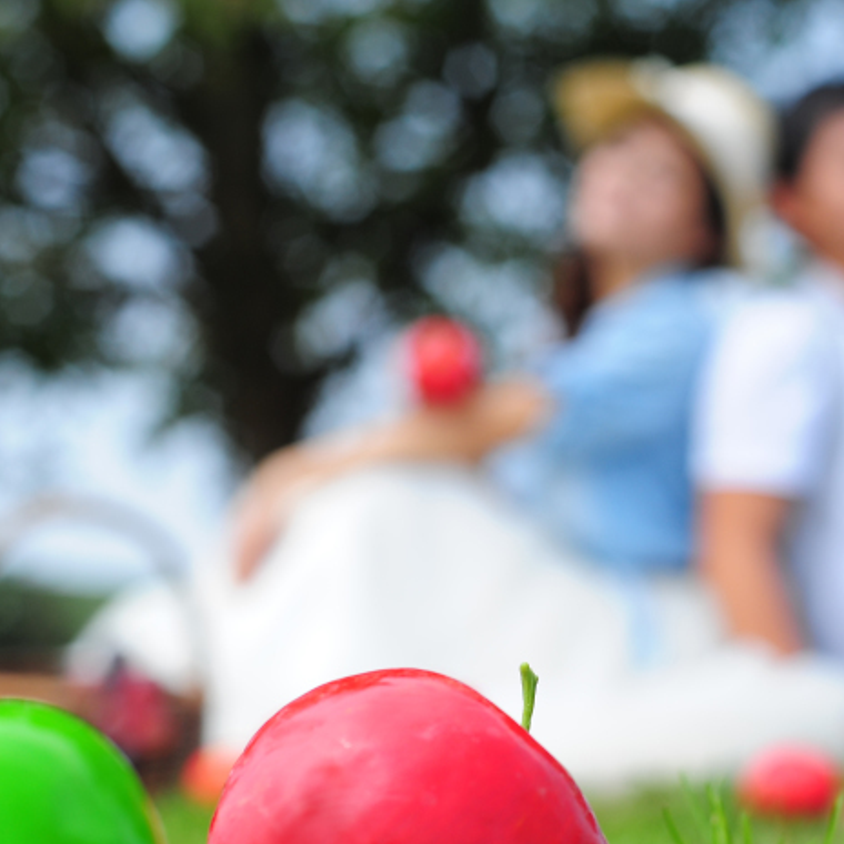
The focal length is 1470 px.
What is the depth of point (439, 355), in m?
4.50
